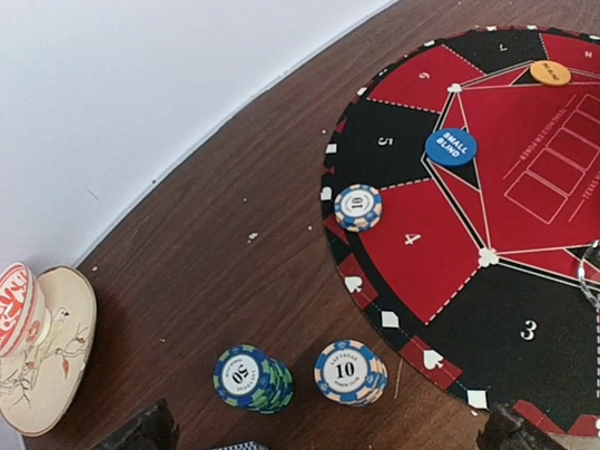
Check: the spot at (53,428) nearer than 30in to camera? yes
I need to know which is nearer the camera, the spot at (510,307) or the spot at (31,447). the spot at (510,307)
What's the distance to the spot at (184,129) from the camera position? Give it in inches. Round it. approx. 18in
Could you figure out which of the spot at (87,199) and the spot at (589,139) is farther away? the spot at (87,199)
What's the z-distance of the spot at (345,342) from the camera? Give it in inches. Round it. approx. 9in
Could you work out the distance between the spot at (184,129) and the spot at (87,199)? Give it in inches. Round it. approx. 6in
